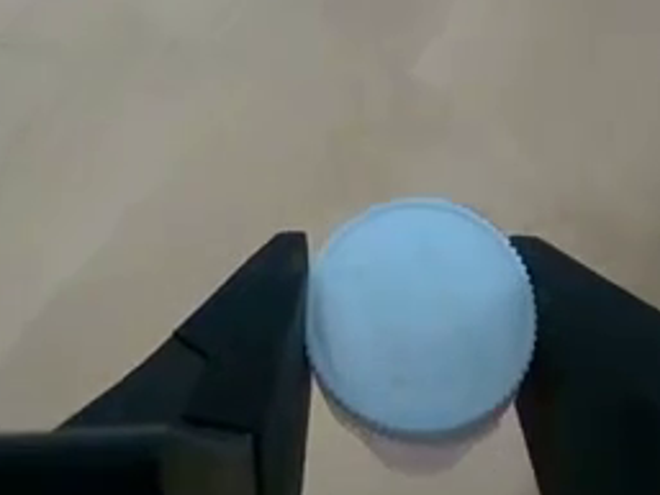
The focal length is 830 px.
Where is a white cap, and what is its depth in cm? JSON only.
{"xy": [417, 293], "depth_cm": 9.4}
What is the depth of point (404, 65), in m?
0.285
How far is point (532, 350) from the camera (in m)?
0.090
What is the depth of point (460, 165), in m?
0.268
